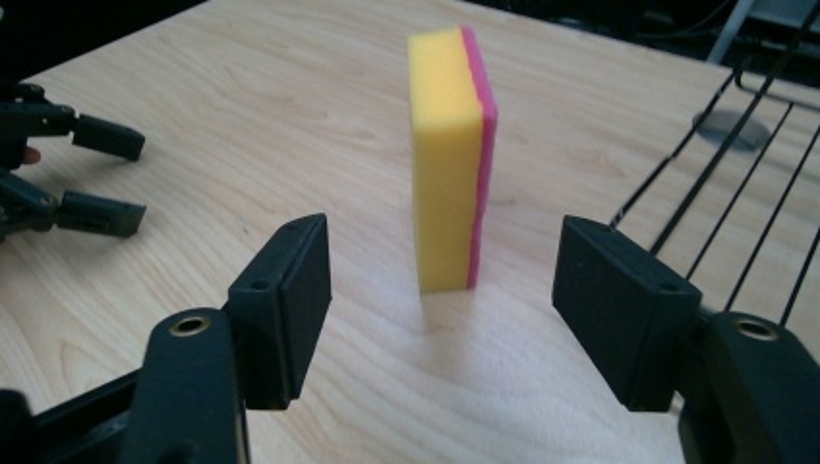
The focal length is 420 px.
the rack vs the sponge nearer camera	The sponge
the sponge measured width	0.03 m
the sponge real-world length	0.12 m
